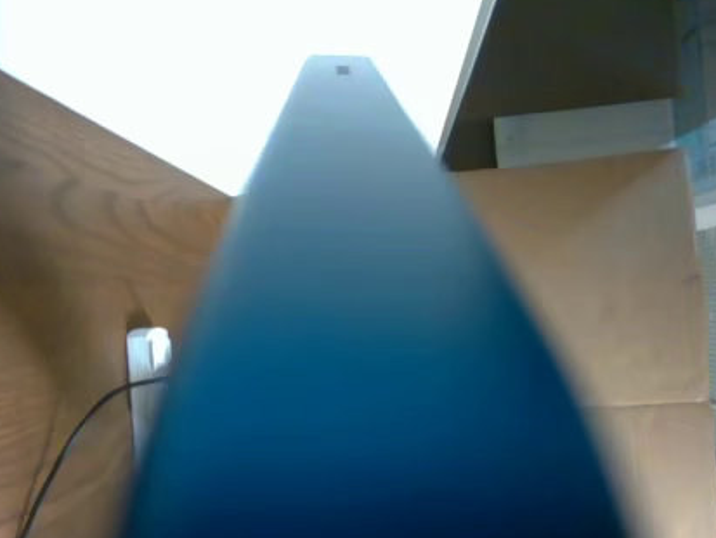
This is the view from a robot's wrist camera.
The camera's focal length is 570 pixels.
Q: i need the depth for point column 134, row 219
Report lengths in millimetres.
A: It's 619 millimetres away.
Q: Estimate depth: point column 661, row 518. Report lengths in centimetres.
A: 89.2 centimetres.
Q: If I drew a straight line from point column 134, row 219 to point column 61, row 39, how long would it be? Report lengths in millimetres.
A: Straight line: 265 millimetres.
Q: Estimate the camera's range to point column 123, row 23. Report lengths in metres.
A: I'd estimate 0.371 metres.
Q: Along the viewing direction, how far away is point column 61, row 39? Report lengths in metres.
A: Approximately 0.379 metres.
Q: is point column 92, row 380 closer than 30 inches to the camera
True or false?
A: true
